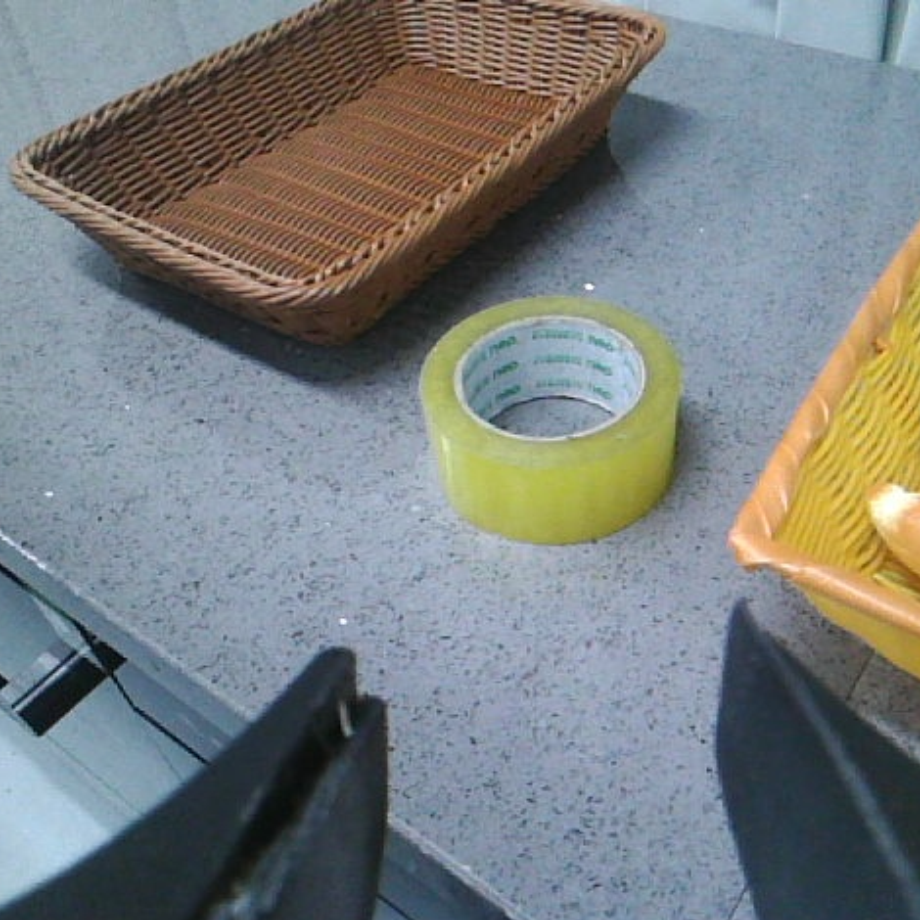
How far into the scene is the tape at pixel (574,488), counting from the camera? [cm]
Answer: 38.2 centimetres
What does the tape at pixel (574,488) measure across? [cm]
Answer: 10.3 centimetres
